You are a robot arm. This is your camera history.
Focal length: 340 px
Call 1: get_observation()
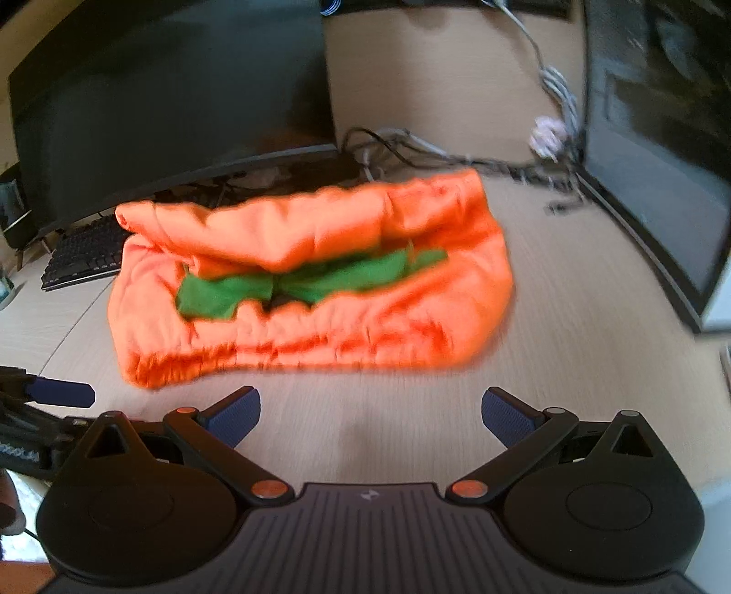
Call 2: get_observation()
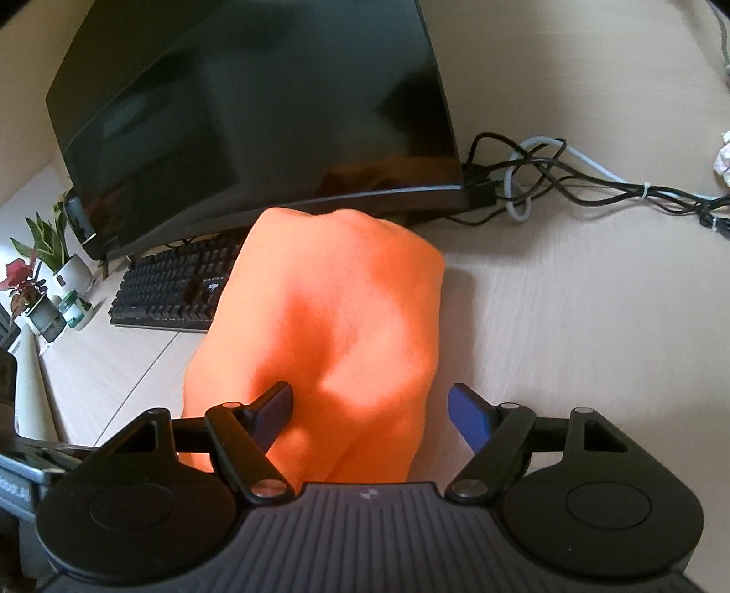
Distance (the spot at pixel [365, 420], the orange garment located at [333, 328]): 5 cm
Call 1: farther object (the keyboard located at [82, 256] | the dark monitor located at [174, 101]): the keyboard
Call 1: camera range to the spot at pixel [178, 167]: 44 cm
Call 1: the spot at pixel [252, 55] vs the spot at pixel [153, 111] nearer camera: the spot at pixel [252, 55]
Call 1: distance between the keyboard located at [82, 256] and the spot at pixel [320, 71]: 50 cm
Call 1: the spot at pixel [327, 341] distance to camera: 25 cm
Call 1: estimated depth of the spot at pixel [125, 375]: 23 cm
